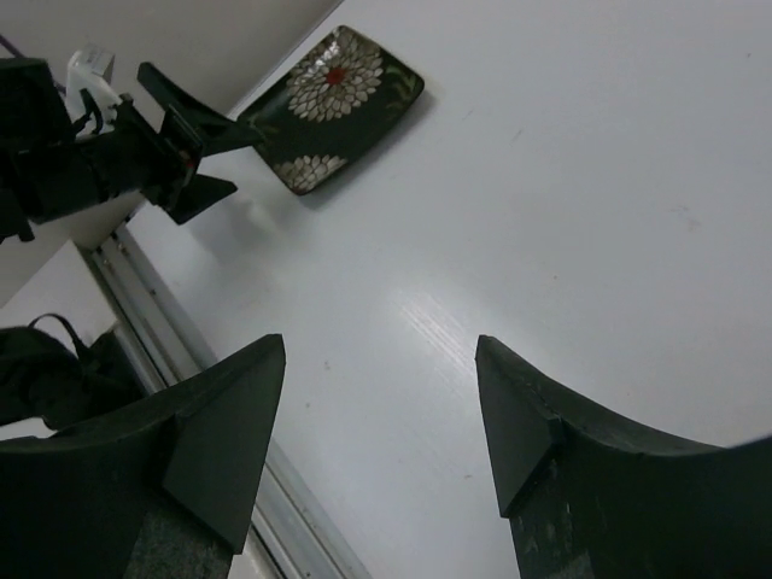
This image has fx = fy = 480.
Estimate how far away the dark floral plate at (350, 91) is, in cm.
55.9
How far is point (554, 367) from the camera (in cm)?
37.7
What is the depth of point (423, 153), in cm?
50.7
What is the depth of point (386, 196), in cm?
50.3
